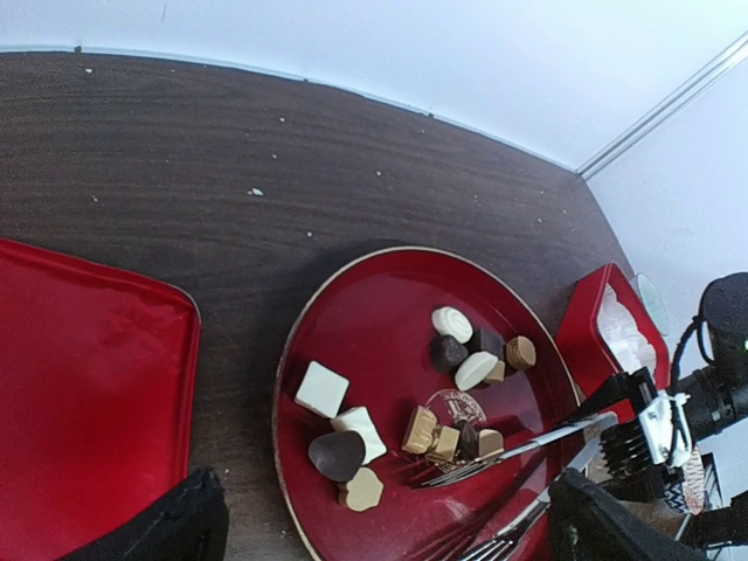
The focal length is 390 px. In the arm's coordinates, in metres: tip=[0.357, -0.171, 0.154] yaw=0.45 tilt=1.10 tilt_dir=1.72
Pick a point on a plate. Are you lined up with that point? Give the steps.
Plate: at (365, 324)
Going straight down, the gripper lands at: (261, 503)
Gap right in the image ~ 0.060 m
Gap up in the image ~ 0.133 m
Image right, in the arm's axes = (cos(yaw), sin(yaw)) = (cos(0.45), sin(0.45)) = (0.900, 0.435)
Image up, in the arm's axes = (-sin(yaw), cos(yaw)) = (-0.435, 0.900)
Move = gap right * image right + gap up * image up = 0.060 * (0.900, 0.435) + 0.133 * (-0.435, 0.900) = (-0.004, 0.146) m
Target = tip + move = (0.357, -0.171) + (-0.004, 0.146) = (0.353, -0.025) m
Length of the move = sqrt((-0.004)**2 + 0.146**2) = 0.146 m
Lined up (within 0.02 m)? 0.146 >= 0.02, so no
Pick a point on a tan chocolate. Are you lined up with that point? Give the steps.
Tan chocolate: at (418, 437)
Going straight down, the gripper lands at: (261, 503)
Gap right in the image ~ 0.095 m
Gap up in the image ~ 0.051 m
Image right, in the arm's axes = (cos(yaw), sin(yaw)) = (cos(0.45), sin(0.45)) = (0.900, 0.435)
Image up, in the arm's axes = (-sin(yaw), cos(yaw)) = (-0.435, 0.900)
Move = gap right * image right + gap up * image up = 0.095 * (0.900, 0.435) + 0.051 * (-0.435, 0.900) = (0.063, 0.087) m
Target = tip + move = (0.357, -0.171) + (0.063, 0.087) = (0.420, -0.084) m
Length of the move = sqrt(0.063**2 + 0.087**2) = 0.107 m
Lined up (within 0.02 m)? 0.107 >= 0.02, so no
